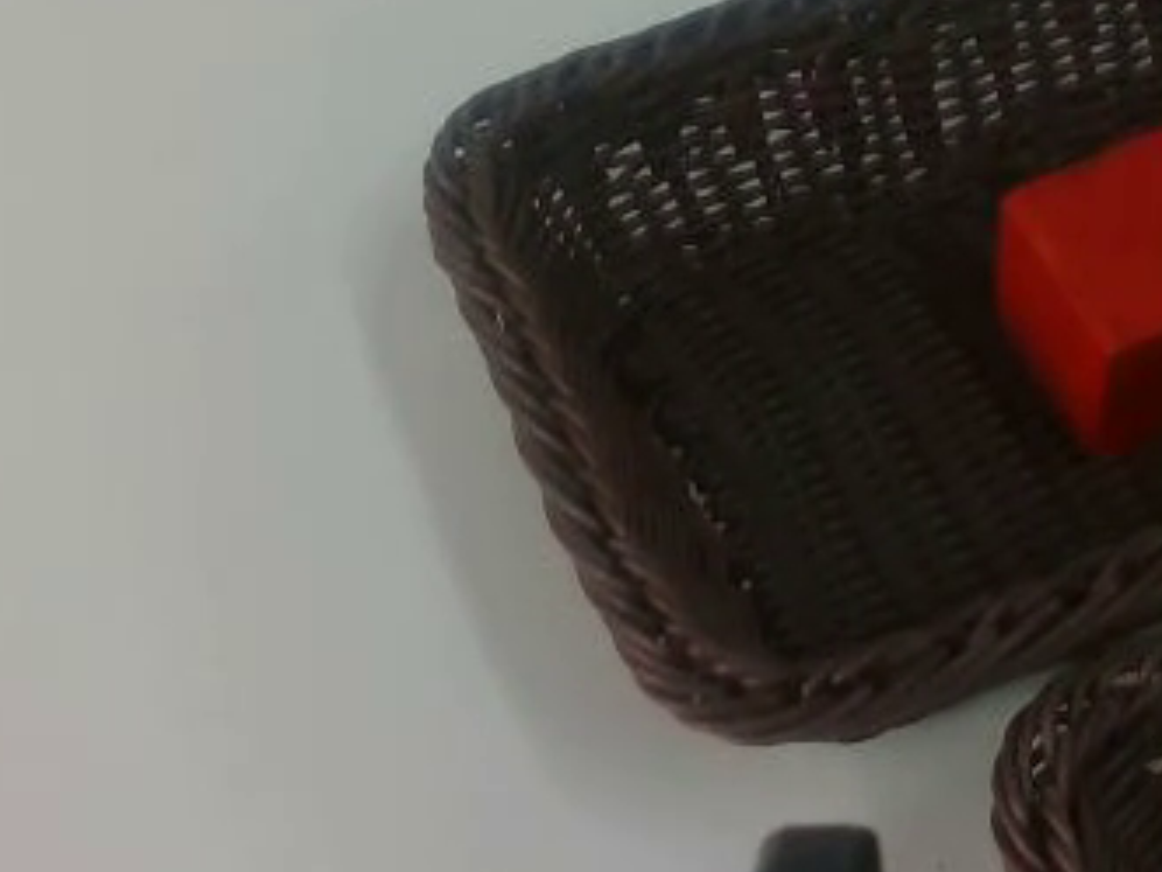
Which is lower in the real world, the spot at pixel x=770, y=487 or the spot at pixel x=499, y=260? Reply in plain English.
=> Of the spot at pixel x=770, y=487 and the spot at pixel x=499, y=260, the spot at pixel x=770, y=487 is lower.
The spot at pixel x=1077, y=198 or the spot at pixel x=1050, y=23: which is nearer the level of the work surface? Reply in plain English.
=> Of the spot at pixel x=1077, y=198 and the spot at pixel x=1050, y=23, the spot at pixel x=1050, y=23 is lower.
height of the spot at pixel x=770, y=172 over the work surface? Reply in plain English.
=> Relative to the work surface, the height of the spot at pixel x=770, y=172 is 33 millimeters.
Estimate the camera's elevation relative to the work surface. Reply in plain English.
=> The lens's height over the work surface is 448 millimeters.
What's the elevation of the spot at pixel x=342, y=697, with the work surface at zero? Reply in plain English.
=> Relative to the work surface, the height of the spot at pixel x=342, y=697 is 0 millimeters.
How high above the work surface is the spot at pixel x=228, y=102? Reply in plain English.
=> Measured up from the work surface, the spot at pixel x=228, y=102 is at 0 millimeters.
